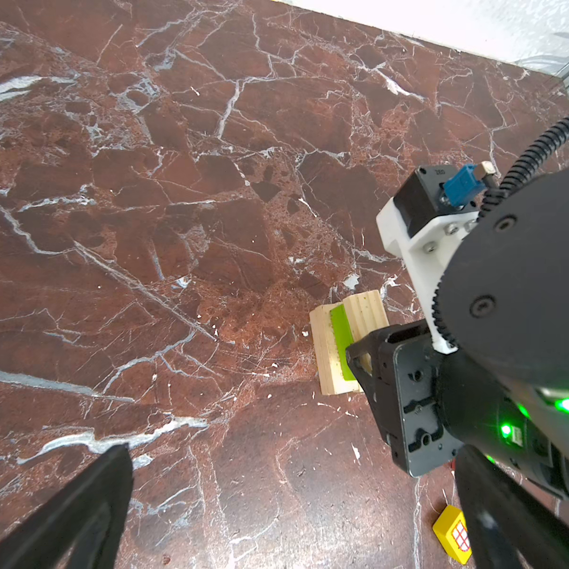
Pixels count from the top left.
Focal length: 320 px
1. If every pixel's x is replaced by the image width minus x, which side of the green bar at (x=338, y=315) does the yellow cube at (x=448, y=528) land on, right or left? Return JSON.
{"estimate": "left"}
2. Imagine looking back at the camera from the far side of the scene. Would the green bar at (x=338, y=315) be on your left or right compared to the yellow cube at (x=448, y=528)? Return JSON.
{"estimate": "right"}
